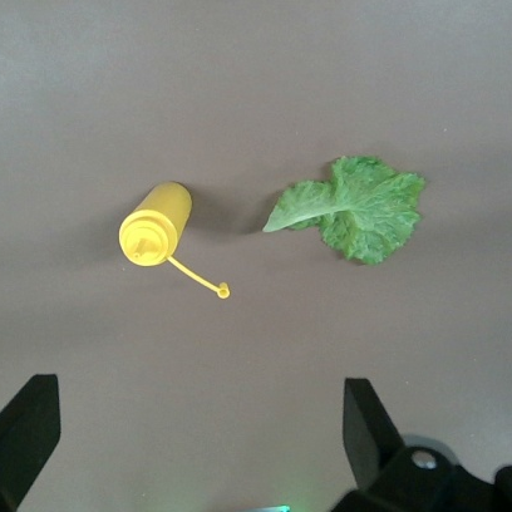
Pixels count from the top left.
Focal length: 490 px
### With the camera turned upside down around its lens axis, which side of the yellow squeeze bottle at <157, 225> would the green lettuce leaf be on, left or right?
left

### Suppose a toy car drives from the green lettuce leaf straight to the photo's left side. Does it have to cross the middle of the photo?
yes

